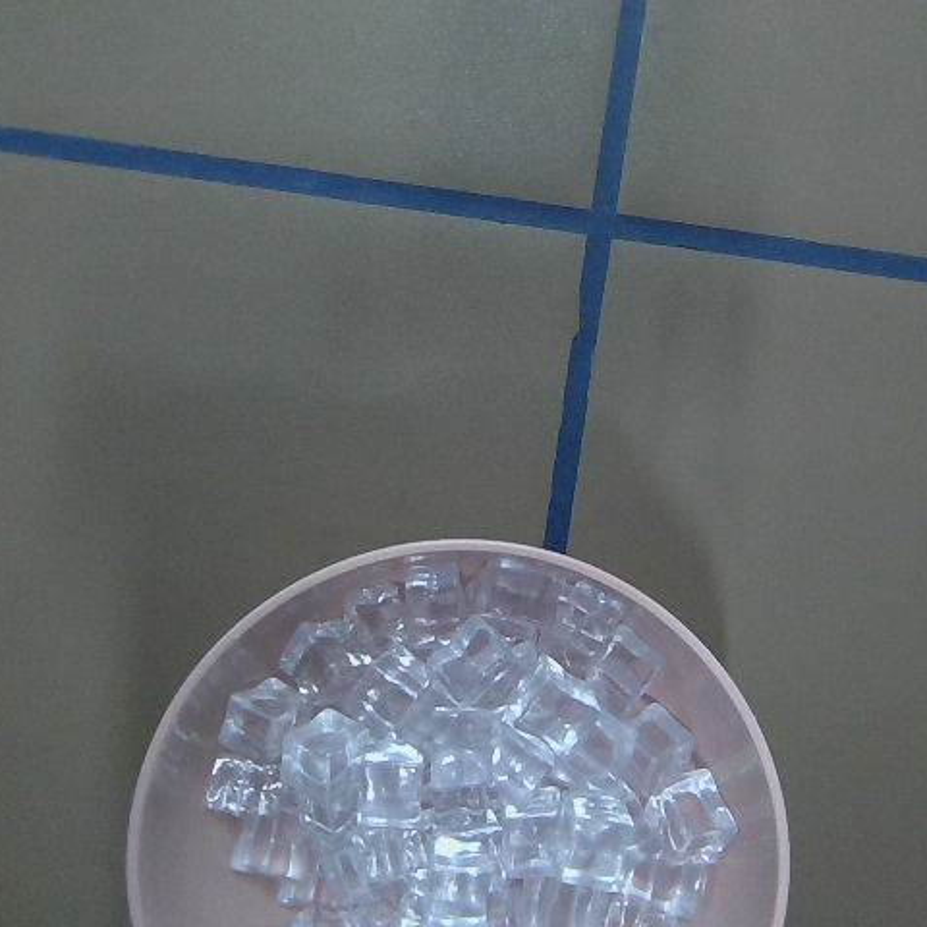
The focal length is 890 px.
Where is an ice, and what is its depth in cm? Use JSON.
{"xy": [259, 715], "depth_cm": 31.3}
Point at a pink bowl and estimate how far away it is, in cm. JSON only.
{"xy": [182, 883], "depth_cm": 29.4}
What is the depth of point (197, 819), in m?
0.31
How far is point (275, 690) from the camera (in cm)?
31.7
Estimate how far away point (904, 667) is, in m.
0.37
